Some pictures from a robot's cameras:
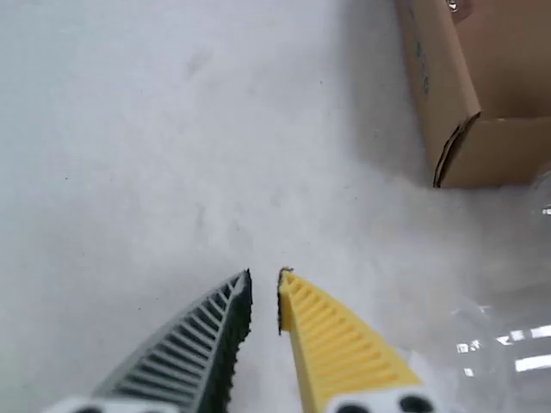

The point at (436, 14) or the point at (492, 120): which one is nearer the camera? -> The point at (492, 120).
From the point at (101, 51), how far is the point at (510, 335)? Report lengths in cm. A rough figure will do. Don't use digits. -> Twenty-seven centimetres.
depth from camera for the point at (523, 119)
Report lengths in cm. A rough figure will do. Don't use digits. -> Fourteen centimetres.
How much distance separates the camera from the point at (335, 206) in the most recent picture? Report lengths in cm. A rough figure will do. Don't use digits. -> Nineteen centimetres.
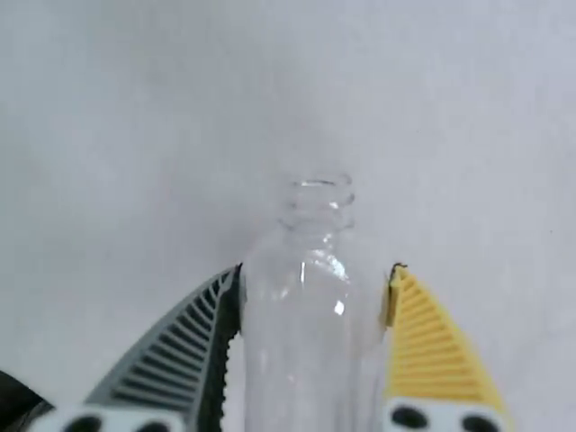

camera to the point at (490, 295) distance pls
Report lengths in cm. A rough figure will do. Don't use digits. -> Eighteen centimetres.
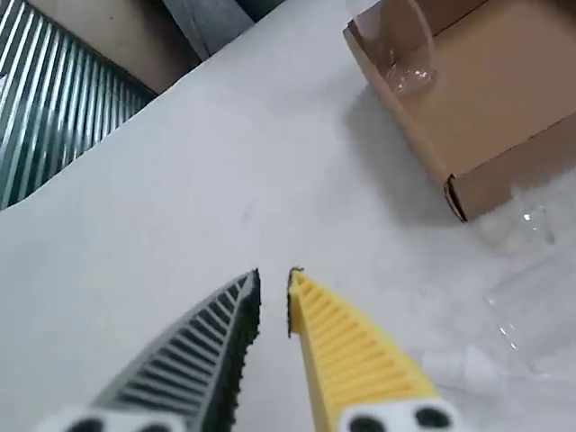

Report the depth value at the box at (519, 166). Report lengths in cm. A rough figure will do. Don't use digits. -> Twenty-one centimetres.
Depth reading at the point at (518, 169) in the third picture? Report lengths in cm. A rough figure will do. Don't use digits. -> Twenty-two centimetres.
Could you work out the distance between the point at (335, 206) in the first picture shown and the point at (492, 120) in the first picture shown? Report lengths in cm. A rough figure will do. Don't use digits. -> Seven centimetres.
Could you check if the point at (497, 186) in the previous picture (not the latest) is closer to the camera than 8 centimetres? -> Nope.
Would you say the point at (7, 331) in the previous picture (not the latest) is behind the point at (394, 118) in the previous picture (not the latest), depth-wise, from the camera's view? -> Yep.
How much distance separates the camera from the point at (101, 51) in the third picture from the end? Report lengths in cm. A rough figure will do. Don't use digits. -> Twenty-five centimetres.
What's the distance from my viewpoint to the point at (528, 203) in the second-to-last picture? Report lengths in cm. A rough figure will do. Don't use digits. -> Seventeen centimetres.
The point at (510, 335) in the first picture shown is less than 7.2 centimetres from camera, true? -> Nope.
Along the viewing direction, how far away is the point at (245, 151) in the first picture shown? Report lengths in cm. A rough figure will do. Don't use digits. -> Twenty-one centimetres.
